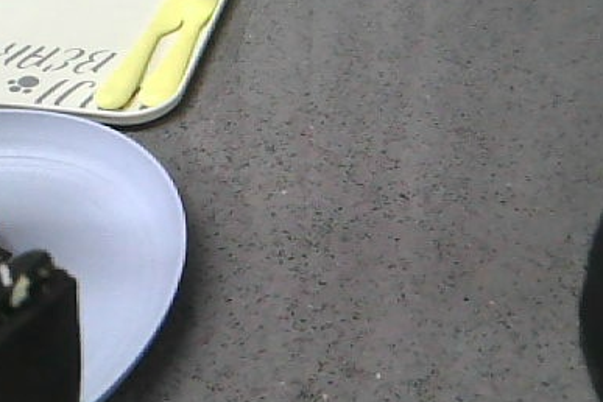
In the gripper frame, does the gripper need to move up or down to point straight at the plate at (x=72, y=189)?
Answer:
down
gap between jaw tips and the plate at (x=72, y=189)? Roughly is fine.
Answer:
0.33 m
